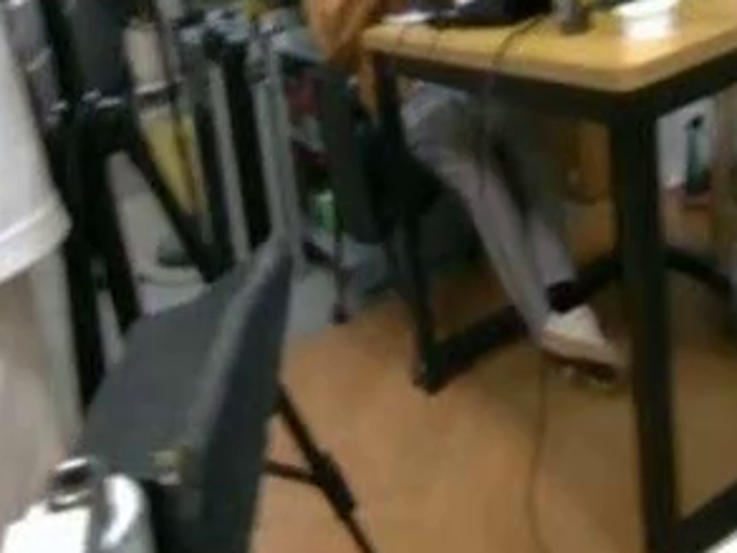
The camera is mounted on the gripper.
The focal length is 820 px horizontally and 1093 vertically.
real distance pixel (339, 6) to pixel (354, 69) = 0.4 ft
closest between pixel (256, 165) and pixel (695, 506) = pixel (695, 506)
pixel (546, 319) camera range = 6.7 ft
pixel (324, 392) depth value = 7.6 ft
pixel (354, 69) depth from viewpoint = 7.2 ft
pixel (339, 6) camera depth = 7.2 ft
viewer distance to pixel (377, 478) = 6.3 ft
